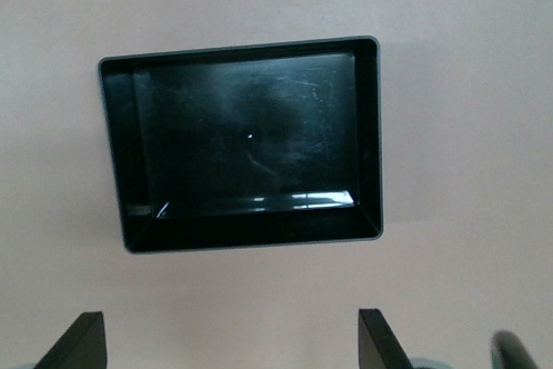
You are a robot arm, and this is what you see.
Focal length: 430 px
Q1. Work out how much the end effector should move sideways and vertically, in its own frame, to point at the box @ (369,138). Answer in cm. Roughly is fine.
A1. right: 15 cm, then up: 4 cm

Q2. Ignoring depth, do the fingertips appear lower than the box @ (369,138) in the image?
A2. yes

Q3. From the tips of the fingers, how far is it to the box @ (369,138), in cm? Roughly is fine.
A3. around 43 cm

